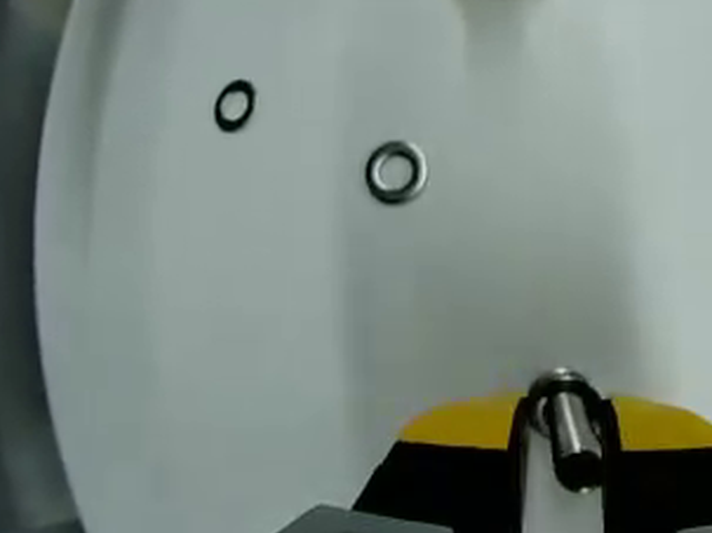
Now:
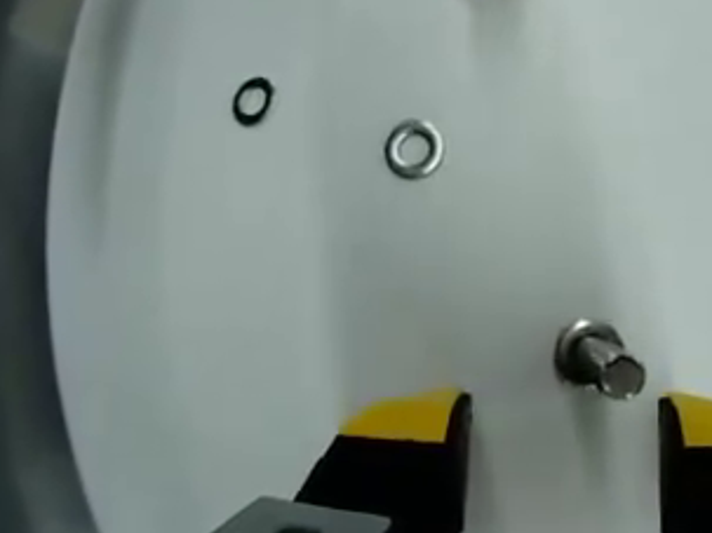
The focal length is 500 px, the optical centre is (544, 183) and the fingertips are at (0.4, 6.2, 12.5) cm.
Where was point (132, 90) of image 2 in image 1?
[122, 82]
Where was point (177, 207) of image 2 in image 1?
[159, 213]
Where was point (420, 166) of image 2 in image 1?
[403, 190]
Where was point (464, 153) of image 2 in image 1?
[452, 178]
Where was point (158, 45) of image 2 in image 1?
[149, 36]
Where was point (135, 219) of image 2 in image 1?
[119, 220]
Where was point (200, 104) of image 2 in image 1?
[187, 103]
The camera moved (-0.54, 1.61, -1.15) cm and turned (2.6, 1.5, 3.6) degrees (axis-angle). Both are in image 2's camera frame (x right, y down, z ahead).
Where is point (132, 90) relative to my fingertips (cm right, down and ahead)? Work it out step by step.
Match in image 1: (122, 82)
Lens distortion: too large to triangulate
Depth by eye ≈ 16.0 cm
Right of the camera ≈ -17.9 cm
Down from the camera ≈ -4.1 cm
Offset = (right, down, depth) − fingertips = (-17.9, -4.1, 16.0) − (0.4, 6.2, 12.5) = (-18.3, -10.3, 3.5) cm
Would the fingertips close on that exact spot? no
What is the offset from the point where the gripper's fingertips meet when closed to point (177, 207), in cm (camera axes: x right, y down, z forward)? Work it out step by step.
Match in image 1: (159, 213)
Lens distortion: too large to triangulate
Depth by eye ≈ 14.8 cm
Right of the camera ≈ -13.5 cm
Down from the camera ≈ 0.9 cm
Offset = (right, down, depth) − fingertips = (-13.5, 0.9, 14.8) − (0.4, 6.2, 12.5) = (-13.9, -5.3, 2.3) cm
Would the fingertips close on that exact spot? no
